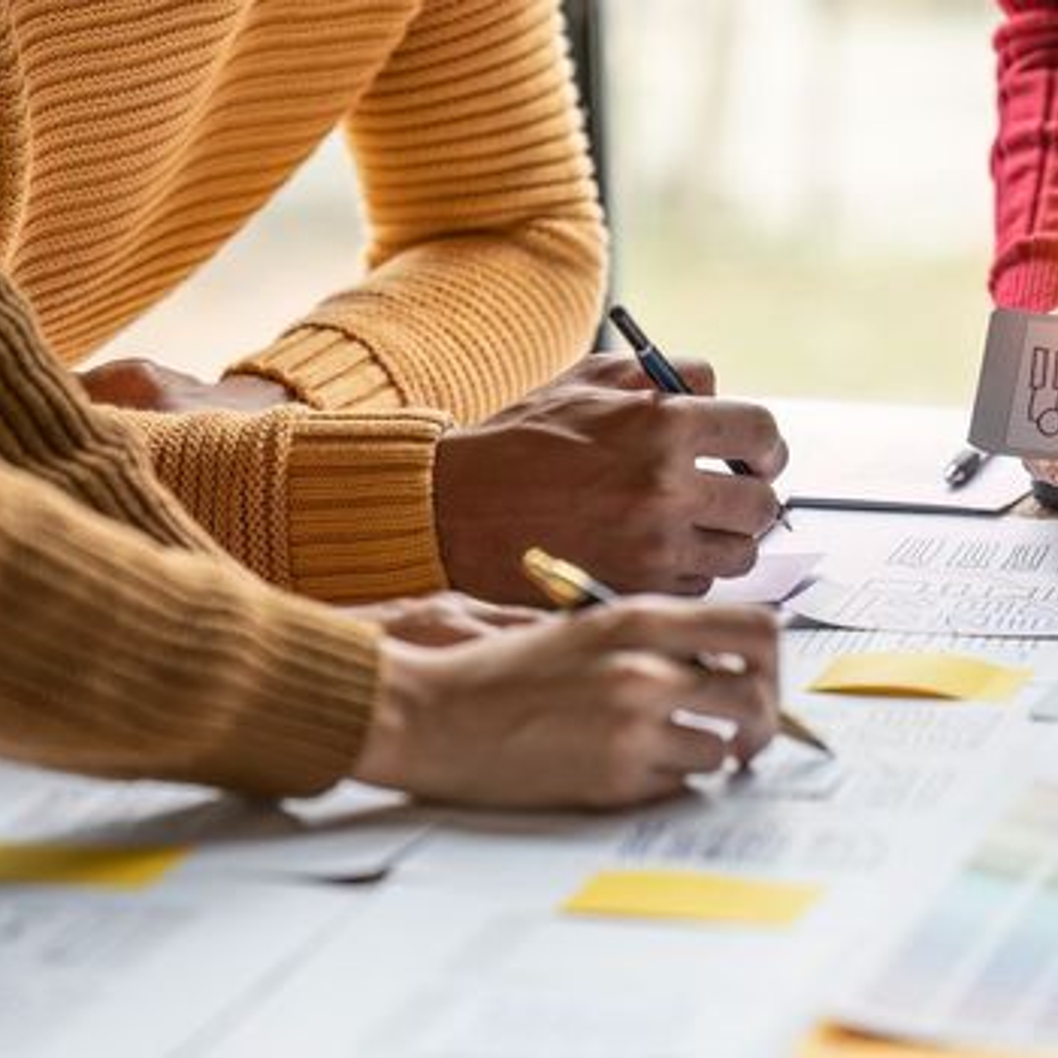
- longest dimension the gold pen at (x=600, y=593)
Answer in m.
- It comes to about 0.12 m.
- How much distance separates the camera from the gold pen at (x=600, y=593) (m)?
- Estimated at 1.35 m.
